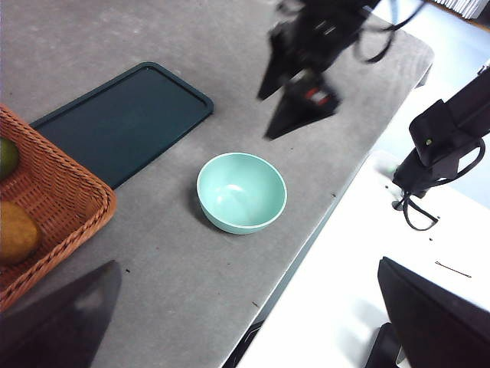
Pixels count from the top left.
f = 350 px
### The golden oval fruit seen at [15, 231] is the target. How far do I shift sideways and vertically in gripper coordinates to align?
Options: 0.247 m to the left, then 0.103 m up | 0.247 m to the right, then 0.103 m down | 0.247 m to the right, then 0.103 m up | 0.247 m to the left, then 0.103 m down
0.247 m to the left, then 0.103 m down

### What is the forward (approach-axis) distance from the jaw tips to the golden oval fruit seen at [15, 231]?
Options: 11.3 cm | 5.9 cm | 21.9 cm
21.9 cm

